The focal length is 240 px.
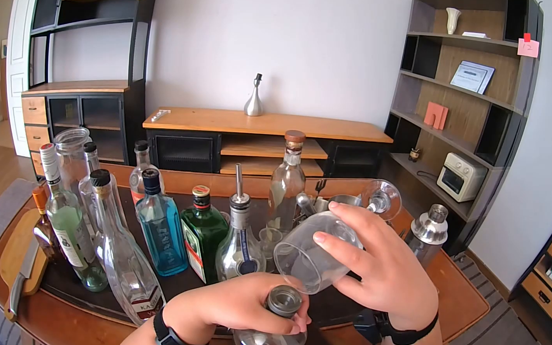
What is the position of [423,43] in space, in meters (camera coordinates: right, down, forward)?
(1.275, -1.112, 1.571)

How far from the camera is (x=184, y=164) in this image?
5.032 feet

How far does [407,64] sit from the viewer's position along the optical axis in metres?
1.73

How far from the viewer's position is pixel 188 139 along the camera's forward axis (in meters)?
1.44

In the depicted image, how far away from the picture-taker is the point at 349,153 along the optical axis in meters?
1.72

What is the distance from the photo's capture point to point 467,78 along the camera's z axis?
4.266ft

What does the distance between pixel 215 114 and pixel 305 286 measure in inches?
62.38

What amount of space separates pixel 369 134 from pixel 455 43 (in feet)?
3.67

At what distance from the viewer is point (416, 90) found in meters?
1.94

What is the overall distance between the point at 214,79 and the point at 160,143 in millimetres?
641

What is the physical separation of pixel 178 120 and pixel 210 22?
785 millimetres

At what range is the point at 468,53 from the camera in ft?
4.14

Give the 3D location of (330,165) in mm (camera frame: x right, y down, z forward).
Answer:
(408, -49, 1764)

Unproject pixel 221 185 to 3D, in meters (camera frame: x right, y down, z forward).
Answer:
(-0.182, 0.047, 0.794)

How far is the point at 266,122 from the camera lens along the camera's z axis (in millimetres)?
1721

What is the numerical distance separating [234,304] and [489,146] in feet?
7.07

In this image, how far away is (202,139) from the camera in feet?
4.75
